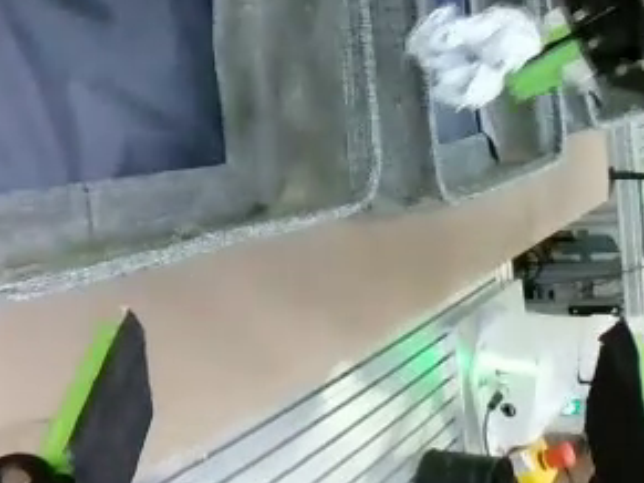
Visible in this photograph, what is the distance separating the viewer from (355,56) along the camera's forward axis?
0.440 meters

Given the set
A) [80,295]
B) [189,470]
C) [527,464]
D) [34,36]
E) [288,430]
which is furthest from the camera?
[527,464]

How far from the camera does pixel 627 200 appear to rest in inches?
78.35

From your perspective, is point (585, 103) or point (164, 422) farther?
point (585, 103)

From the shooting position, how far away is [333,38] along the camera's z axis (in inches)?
17.65

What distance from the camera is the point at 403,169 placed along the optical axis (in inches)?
21.27

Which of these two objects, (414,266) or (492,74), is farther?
(414,266)

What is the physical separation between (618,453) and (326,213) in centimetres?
28.9

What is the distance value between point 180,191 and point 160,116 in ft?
0.137

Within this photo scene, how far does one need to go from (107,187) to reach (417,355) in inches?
25.04

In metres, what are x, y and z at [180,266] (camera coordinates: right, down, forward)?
(-0.079, 0.015, 0.445)

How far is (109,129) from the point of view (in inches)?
15.48

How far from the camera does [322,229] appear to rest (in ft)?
1.821

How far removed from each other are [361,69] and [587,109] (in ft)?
1.532

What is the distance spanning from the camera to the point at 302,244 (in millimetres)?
536

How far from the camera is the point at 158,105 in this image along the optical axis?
42.1 centimetres

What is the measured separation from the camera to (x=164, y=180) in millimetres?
421

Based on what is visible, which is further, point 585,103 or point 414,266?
point 585,103

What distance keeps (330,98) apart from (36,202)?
0.594ft

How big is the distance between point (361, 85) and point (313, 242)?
0.455 feet

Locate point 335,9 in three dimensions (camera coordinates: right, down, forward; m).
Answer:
(0.007, -0.130, 0.443)

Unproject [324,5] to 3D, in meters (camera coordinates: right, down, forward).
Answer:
(0.001, -0.134, 0.447)

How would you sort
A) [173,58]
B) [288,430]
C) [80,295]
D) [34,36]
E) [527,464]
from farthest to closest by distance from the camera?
[527,464] > [288,430] > [173,58] > [80,295] > [34,36]
